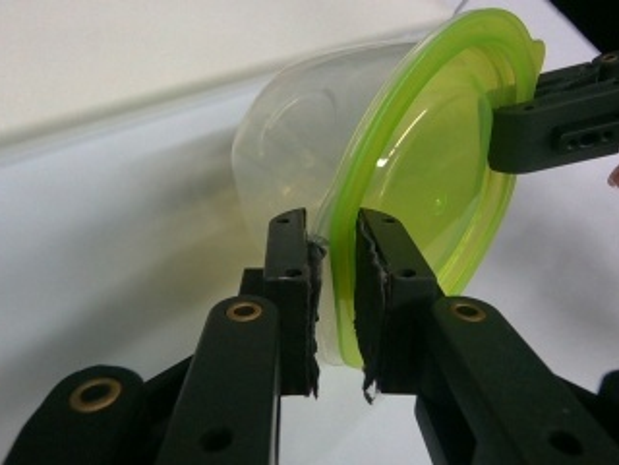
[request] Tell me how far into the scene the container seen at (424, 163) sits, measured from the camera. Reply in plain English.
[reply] I'd estimate 5.5 inches.
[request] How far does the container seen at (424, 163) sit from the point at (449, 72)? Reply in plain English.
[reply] My estimate is 1.1 inches.
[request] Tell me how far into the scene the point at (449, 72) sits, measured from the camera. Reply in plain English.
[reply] 5.1 inches from the camera.
